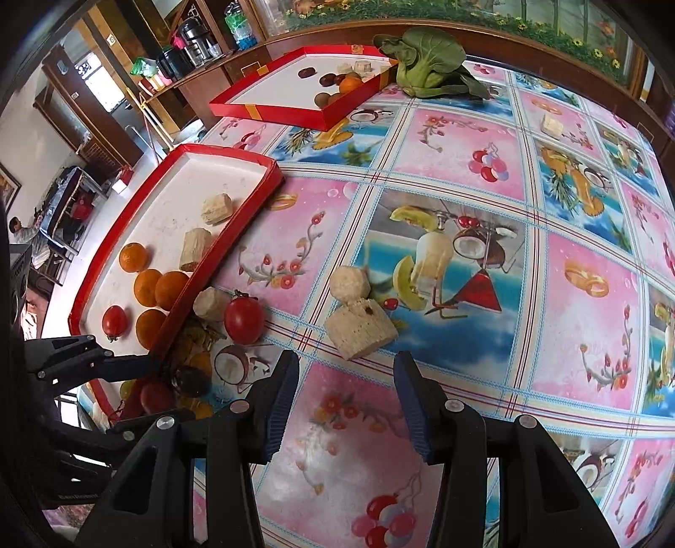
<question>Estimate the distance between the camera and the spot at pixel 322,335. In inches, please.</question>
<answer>I'd estimate 6.8 inches.</answer>
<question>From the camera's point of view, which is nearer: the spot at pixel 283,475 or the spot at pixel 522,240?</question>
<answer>I'd say the spot at pixel 283,475.</answer>
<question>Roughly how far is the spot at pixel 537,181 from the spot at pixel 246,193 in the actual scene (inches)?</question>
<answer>Approximately 11.4 inches.</answer>
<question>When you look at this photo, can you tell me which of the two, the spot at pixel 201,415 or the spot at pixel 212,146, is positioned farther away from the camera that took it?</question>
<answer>The spot at pixel 212,146 is the more distant one.</answer>
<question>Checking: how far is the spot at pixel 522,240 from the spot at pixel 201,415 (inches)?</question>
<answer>About 11.3 inches.</answer>
